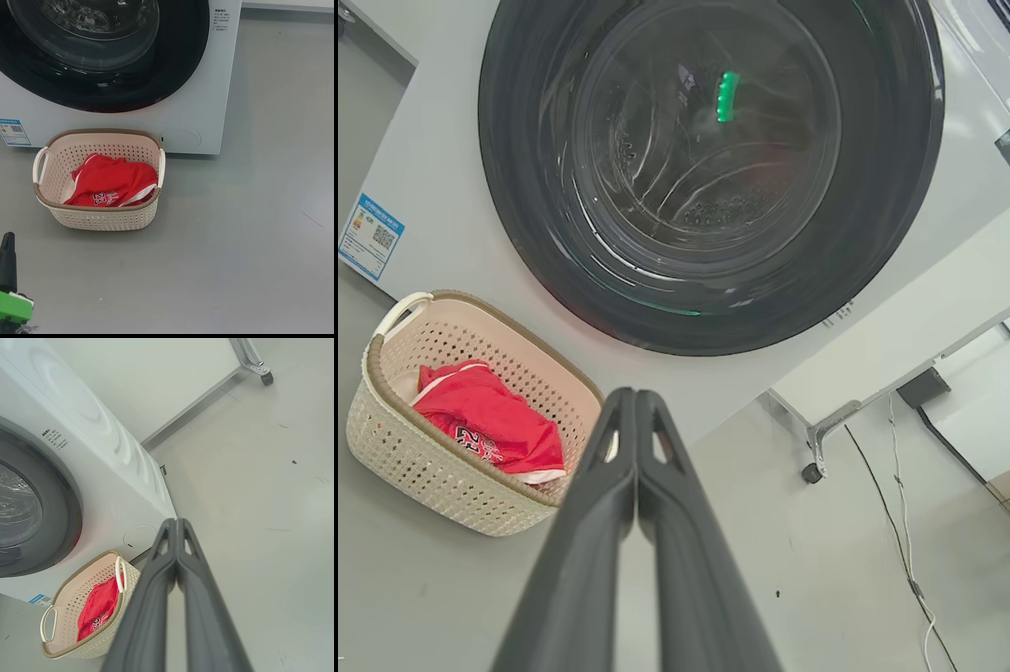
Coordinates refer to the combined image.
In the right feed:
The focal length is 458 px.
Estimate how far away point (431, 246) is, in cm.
56.1
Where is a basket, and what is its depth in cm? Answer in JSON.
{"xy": [418, 457], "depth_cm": 42.0}
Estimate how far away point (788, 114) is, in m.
0.445
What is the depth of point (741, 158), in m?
0.482
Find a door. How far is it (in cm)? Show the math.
Pixel: (894, 187)
Edge pixels: (487, 177), (930, 177)
Size in pixels = 930 - 487 = 443 px
Real size ~ 42.8 cm
Distance from the camera = focal length * real size / size in pixels = 458 * 42.8 / 443 = 44.2 cm
